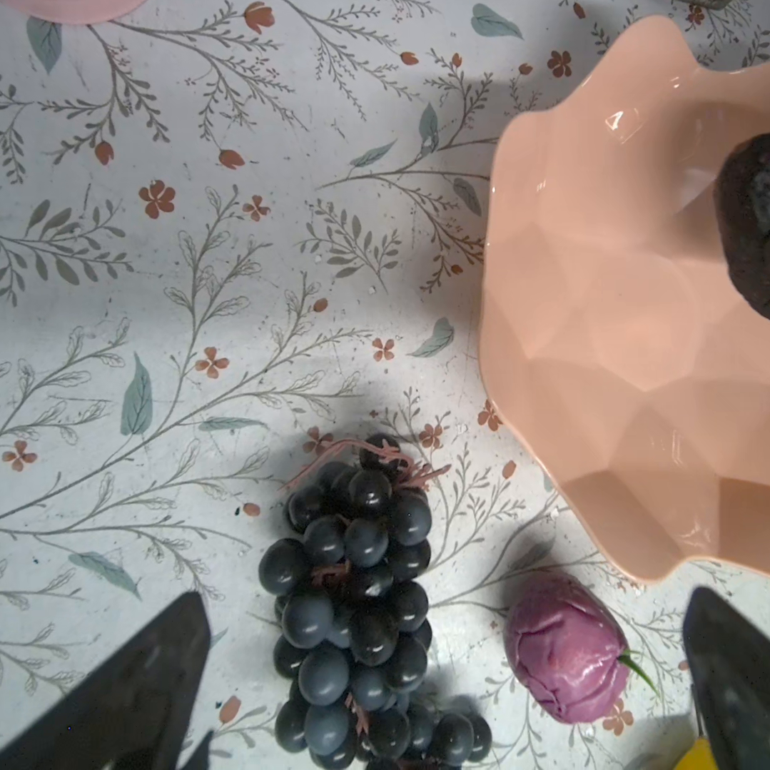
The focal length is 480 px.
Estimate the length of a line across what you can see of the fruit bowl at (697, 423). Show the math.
Real size ≈ 23.8 cm
Edges: (603, 58), (763, 573)
Size in pixels = sqrt((763 - 603)^2 + (573 - 58)^2) = 539 px
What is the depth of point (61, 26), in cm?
23.2
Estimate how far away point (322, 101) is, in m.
0.26
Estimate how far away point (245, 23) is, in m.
0.25
